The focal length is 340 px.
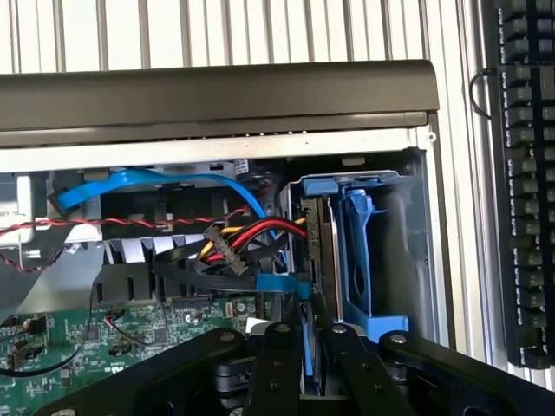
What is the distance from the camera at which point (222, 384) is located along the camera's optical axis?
0.098 m

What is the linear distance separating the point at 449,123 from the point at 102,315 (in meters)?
0.386

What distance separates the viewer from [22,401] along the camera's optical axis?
11.62 inches

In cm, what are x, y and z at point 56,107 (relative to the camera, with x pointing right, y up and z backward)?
(-10.1, 4.8, -15.5)

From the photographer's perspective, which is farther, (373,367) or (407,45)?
(407,45)

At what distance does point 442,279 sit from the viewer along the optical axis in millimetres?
169

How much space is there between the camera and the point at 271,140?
0.533 ft

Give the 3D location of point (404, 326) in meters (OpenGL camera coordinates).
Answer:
(0.067, -0.060, -0.178)

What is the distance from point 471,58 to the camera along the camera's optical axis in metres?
0.355

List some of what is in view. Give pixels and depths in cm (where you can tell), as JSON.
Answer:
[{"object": "disk", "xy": [316, 250], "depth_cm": 17.4}, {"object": "blue flat cable", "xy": [130, 178]}]

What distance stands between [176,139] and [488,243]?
1.098 ft

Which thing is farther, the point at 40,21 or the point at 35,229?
the point at 40,21

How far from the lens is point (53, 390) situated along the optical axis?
0.297 metres

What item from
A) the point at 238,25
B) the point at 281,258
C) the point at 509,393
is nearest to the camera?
the point at 509,393

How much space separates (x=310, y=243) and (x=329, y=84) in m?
0.079

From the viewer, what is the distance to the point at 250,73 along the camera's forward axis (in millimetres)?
164

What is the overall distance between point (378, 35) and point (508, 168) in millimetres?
187

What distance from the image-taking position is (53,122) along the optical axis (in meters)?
0.155
